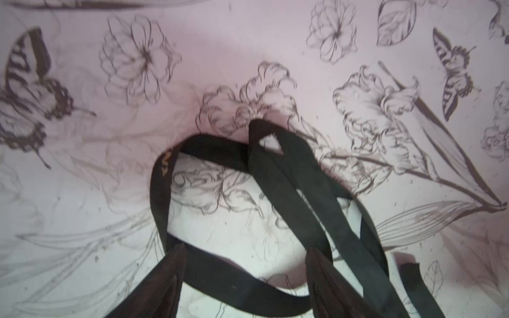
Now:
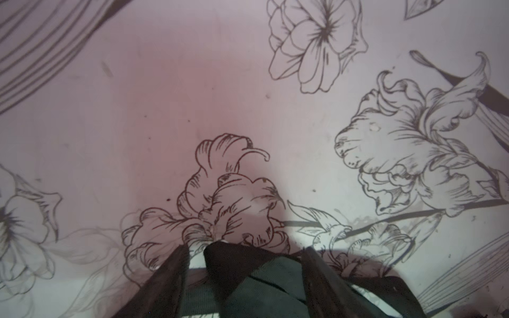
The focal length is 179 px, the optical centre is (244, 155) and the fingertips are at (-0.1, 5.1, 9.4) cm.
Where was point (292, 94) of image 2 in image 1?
[315, 57]
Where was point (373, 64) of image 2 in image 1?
[359, 60]
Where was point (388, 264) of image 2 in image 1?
[355, 192]
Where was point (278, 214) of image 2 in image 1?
[294, 123]
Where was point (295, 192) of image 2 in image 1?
[306, 113]
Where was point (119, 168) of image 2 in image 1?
[217, 57]
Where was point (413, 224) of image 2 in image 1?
[373, 168]
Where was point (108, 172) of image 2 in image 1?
[211, 56]
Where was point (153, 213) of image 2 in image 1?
[225, 90]
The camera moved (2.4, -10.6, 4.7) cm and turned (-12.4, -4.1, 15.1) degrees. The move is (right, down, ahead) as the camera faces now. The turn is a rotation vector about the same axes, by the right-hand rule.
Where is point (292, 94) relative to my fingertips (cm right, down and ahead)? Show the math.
Match in image 1: (315, 57)
Lens distortion: small
Without the rotation = (315, 57) rotated by (12.4, 4.1, -15.1) degrees = (304, -27)
Shift in y = -27 − 94 = -121 px
Pixels from centre = -27 − 155 = -182 px
Depth = (focal length × move down − pixels from centre × move ahead) / shift = (179 × (-10.6) − (-182) × 4.7) / (-121) = (-1897.4 − (-855.4)) / (-121) = -1042 / (-121) = 8.6 cm
Right of the camera ≈ 2.3 cm
Down from the camera ≈ -2.7 cm
Offset = (right, down, depth) − fingertips = (2.3, -2.7, 8.6) − (-0.1, 5.1, 9.4) = (2.4, -7.8, -0.8) cm
Would closing now pinch that exact spot? no
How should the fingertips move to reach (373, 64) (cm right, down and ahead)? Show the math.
Match in image 1: (359, 60)
Lens distortion: small
Without the rotation = (359, 60) rotated by (12.4, 4.1, -15.1) degrees = (360, -42)
Shift in y = -42 − 64 = -106 px
Pixels from centre = -42 − 155 = -197 px
Depth = (focal length × move down − pixels from centre × move ahead) / shift = (179 × (-10.6) − (-197) × 4.7) / (-106) = (-1897.4 − (-925.9)) / (-106) = -971.5 / (-106) = 9.2 cm
Right of the camera ≈ 6.7 cm
Down from the camera ≈ -4.4 cm
Offset = (right, down, depth) − fingertips = (6.7, -4.4, 9.2) − (-0.1, 5.1, 9.4) = (6.8, -9.5, -0.2) cm
Would closing now pinch that exact spot? no
